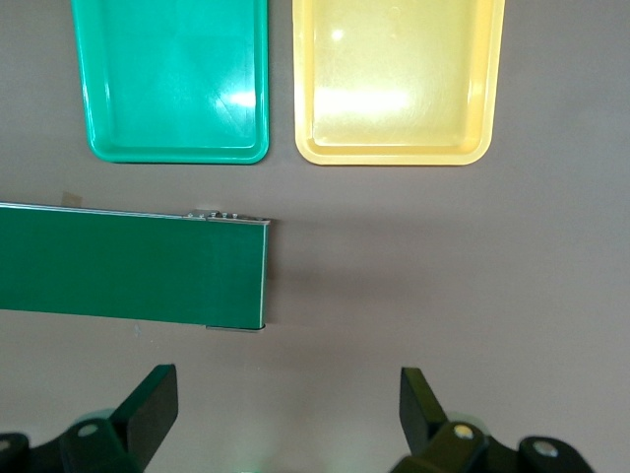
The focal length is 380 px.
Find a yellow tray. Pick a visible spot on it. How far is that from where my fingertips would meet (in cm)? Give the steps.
Where the fingertips would meet: at (292, 376), depth ~ 16.4 cm
Yellow tray: at (397, 74), depth ~ 51.8 cm
Ahead = object depth - fingertip depth = 51.8 - 16.4 = 35.4 cm
Right of the fingertips ~ 12.0 cm
Down from the fingertips ~ -28.3 cm
Straight-line distance = sqrt(ahead**2 + right**2 + down**2) = sqrt(35.4**2 + 12.0**2 + (-28.3)**2) = 46.9 cm
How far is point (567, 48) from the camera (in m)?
0.504
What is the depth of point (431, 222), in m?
0.561
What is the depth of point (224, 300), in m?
0.526
